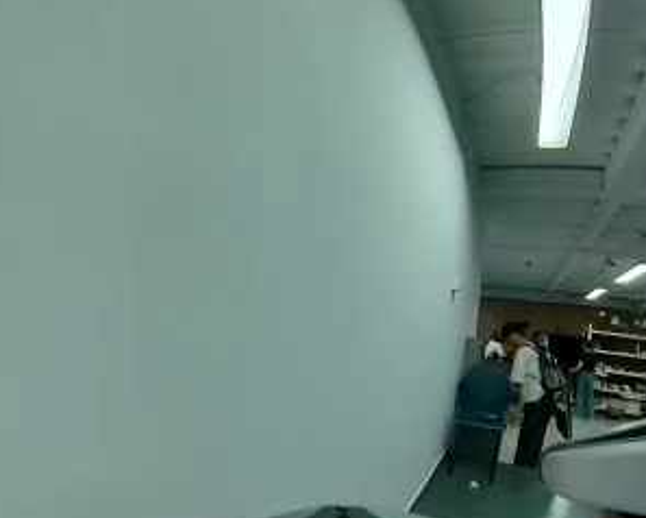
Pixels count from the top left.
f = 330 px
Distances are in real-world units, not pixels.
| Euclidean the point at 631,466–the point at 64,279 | 40.5 centimetres |
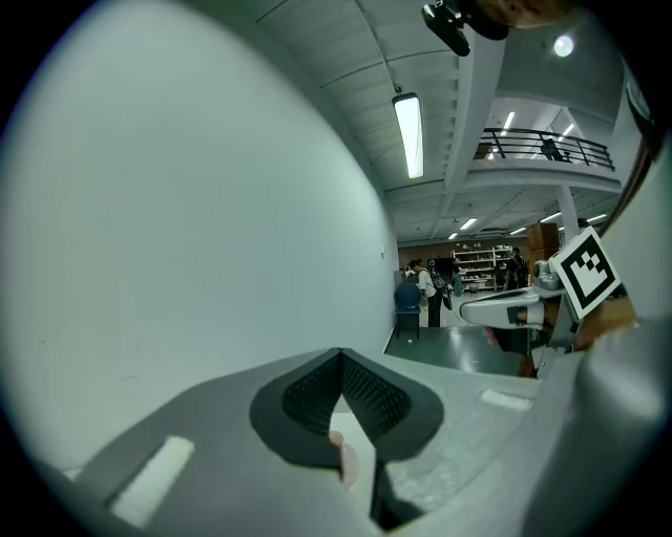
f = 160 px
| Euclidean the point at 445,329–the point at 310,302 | 241.0 centimetres |
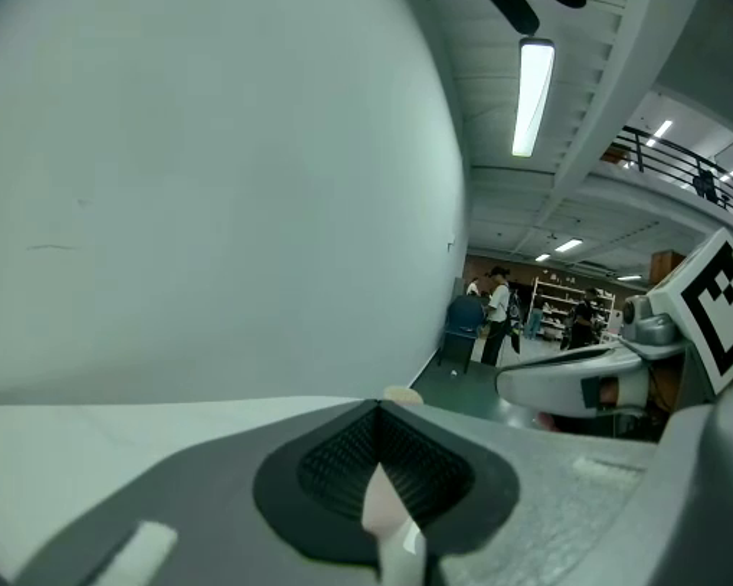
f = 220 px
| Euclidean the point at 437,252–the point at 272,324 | 129.4 centimetres |
